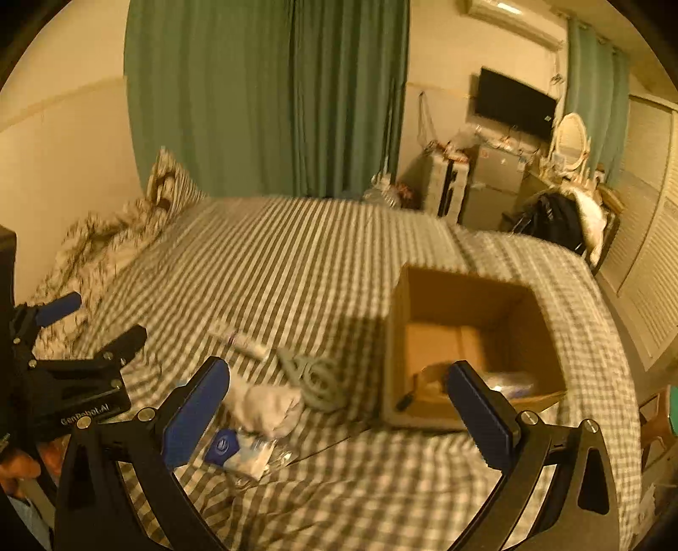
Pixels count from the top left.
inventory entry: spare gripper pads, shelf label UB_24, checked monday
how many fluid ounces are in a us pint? 16 fluid ounces
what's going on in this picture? black grippers with blue pads are over a bed with a checkered cover, where an open cardboard box and a few small items are lying in a bedroom.
Camera distance of the open cardboard box at (x=466, y=339)? About 37.6 cm.
Which of the spot at pixel (x=370, y=341) and the spot at pixel (x=501, y=161) is the camera farther from? The spot at pixel (x=501, y=161).
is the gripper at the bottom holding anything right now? no, its jaws are open and it isn't holding anything.
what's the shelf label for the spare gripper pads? the shelf label is UB_24.
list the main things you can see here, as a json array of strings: ["checkered bedspread", "open cardboard box", "white tube", "coiled pale green cord", "pale crumpled cloth", "blue and white packet", "green curtains", "wall-mounted tv", "air conditioner", "small fridge", "oval mirror", "robot grippers"]
